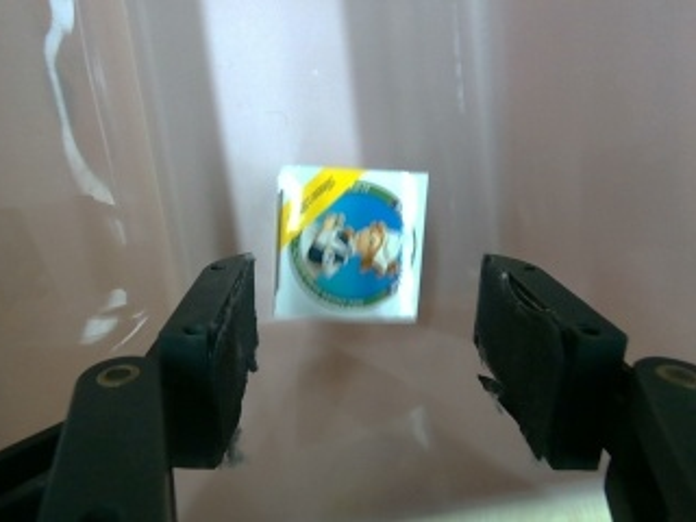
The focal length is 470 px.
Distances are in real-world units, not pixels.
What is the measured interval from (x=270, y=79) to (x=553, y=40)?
12.0 cm

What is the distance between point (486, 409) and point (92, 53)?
9.22 inches

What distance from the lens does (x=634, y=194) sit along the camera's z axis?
0.22 m

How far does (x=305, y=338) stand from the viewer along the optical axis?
21.4 cm

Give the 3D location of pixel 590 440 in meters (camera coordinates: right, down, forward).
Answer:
(0.039, 0.029, 0.078)

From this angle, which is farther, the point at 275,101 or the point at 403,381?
the point at 403,381

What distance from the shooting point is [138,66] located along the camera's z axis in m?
0.19

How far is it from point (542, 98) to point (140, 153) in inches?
6.79

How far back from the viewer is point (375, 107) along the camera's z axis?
0.20m

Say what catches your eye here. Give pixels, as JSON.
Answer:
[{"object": "small square packet", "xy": [351, 244]}]

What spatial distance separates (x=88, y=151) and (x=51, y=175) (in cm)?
1.9

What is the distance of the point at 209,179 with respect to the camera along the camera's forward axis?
0.20m

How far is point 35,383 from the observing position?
0.21 meters

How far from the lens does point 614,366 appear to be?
7.5cm

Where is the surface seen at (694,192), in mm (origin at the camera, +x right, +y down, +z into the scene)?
(156, -31, 219)

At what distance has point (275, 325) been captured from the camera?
8.36 inches

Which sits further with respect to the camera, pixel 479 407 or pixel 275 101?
pixel 479 407
